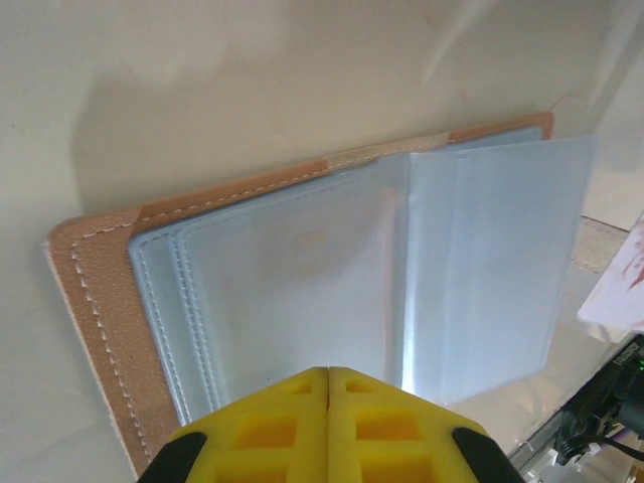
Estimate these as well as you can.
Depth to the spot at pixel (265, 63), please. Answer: The camera is 8.0 centimeters from the spot at pixel (265, 63).
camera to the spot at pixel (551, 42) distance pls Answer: It's 13.6 centimeters away.
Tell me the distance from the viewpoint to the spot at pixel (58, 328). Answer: About 7.4 centimeters.
